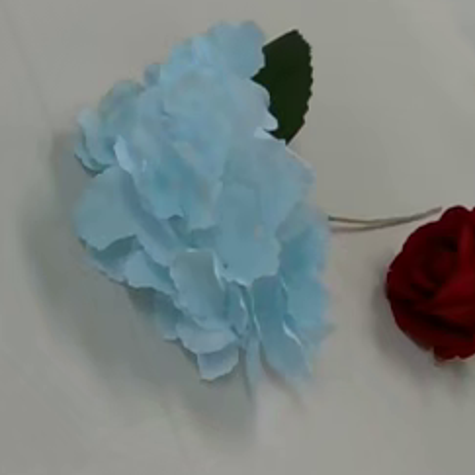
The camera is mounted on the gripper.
The maximum extent of the blue flower at <190, 188> is roughly 15.0 centimeters.
From the camera's viewpoint, the closer of the blue flower at <190, 188> and the red flower at <462, 284> is the blue flower.
